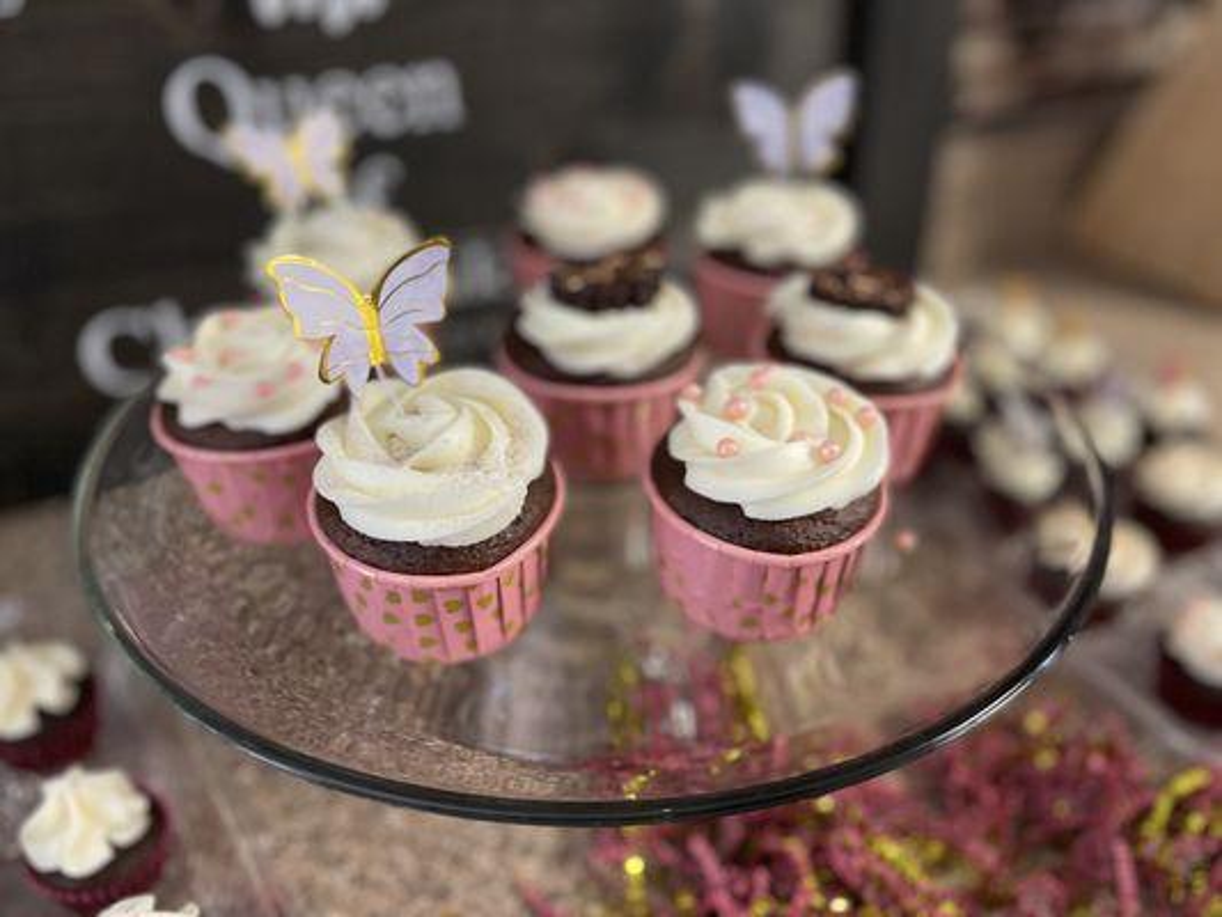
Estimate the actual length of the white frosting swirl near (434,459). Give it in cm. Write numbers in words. Seven centimetres
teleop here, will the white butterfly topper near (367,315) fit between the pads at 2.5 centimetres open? No
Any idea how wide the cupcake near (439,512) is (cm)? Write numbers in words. Seven centimetres
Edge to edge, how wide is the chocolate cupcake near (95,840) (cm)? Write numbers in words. Four centimetres
